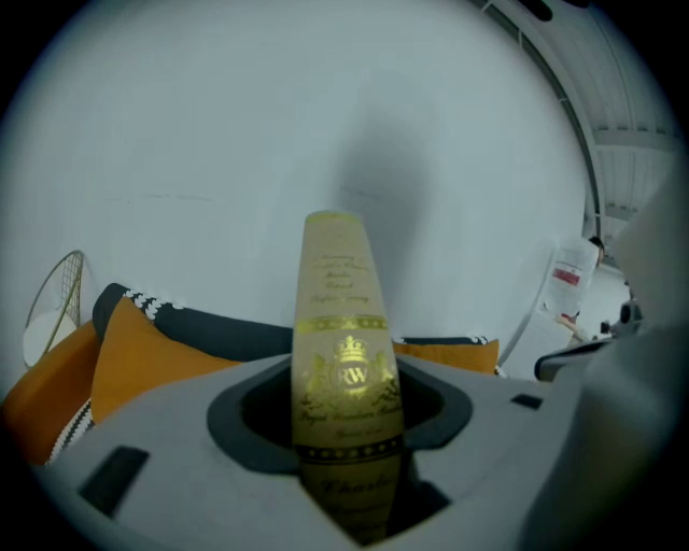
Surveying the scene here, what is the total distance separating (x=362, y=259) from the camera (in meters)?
0.113

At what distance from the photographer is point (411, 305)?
0.440 meters

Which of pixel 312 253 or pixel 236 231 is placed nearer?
pixel 312 253

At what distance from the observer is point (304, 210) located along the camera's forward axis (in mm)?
322

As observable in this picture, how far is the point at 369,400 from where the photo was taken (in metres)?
0.067

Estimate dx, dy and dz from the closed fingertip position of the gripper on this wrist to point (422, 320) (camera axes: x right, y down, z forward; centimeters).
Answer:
(23.0, 8.4, 35.4)

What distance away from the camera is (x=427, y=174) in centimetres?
34.4

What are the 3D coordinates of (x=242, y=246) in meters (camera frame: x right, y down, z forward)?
(-0.225, -0.063, 0.320)

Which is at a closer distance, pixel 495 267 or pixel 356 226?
pixel 356 226

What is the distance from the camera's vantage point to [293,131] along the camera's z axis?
0.270 metres

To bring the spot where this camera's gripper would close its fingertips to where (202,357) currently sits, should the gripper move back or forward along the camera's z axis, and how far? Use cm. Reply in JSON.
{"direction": "forward", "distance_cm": 12.0}

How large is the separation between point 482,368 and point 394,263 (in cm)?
39.7

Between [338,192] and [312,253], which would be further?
[338,192]

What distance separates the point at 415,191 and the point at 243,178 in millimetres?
389

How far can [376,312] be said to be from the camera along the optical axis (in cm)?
9.6

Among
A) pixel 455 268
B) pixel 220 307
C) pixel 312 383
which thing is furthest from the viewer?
pixel 455 268

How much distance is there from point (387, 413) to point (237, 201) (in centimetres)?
40.6

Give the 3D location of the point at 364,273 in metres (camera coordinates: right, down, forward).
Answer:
(0.013, -0.001, 0.107)

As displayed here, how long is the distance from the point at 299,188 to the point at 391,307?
1.204 ft

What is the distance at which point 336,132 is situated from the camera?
11.21 inches

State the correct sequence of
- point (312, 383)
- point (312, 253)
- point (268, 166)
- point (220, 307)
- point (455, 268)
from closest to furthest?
point (312, 383) < point (312, 253) < point (268, 166) < point (220, 307) < point (455, 268)

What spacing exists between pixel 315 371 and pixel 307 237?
93 millimetres

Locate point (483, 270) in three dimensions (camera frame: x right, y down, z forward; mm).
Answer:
(486, -17, 469)

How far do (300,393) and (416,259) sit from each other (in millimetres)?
404

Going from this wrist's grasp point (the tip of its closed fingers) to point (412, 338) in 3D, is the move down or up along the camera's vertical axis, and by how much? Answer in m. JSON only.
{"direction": "down", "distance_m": 0.147}

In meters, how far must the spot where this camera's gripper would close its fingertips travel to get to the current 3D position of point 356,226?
0.095

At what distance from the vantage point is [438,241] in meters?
0.401
